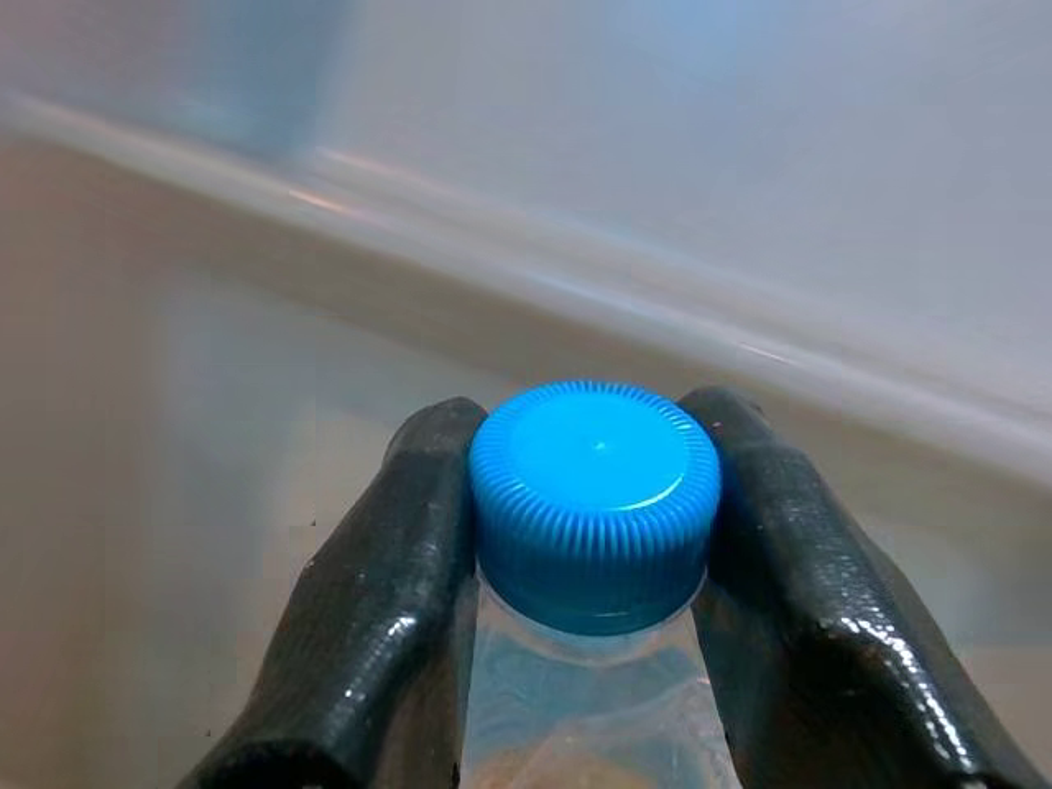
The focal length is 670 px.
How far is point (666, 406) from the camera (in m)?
0.086
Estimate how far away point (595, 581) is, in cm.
7.1
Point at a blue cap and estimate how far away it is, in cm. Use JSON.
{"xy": [594, 472], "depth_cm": 7.5}
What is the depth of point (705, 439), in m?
0.081
